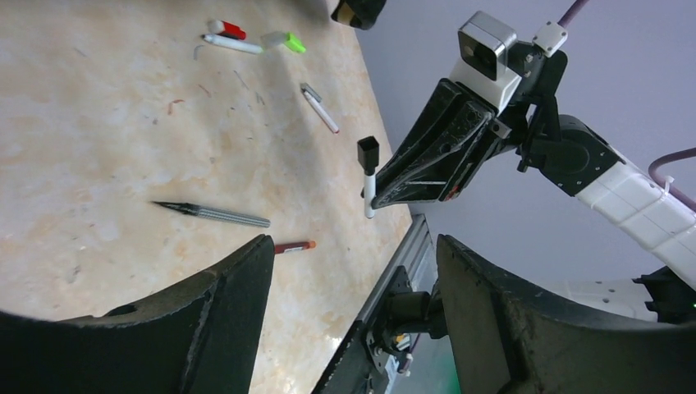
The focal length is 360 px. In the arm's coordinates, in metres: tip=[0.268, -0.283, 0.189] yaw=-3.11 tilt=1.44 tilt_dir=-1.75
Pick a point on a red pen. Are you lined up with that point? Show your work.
Red pen: at (305, 245)
Going straight down, the gripper lands at: (126, 287)
Error right in the image ≈ 0.181 m
Error up in the image ≈ 0.080 m
Image right, in the arm's axes = (cos(yaw), sin(yaw)) = (cos(-3.11), sin(-3.11)) = (-1.000, -0.032)
Image up, in the arm's axes = (-sin(yaw), cos(yaw)) = (0.032, -1.000)
Move = error right × image right + error up × image up = 0.181 × (-1.000, -0.032) + 0.080 × (0.032, -1.000) = (-0.178, -0.086) m
New position = tip + move = (0.268, -0.283) + (-0.178, -0.086) = (0.090, -0.369) m
Distance to move = √((-0.178)² + (-0.086)²) = 0.198 m
Lined up (within 0.02 m)? 0.198 ≥ 0.02, so no
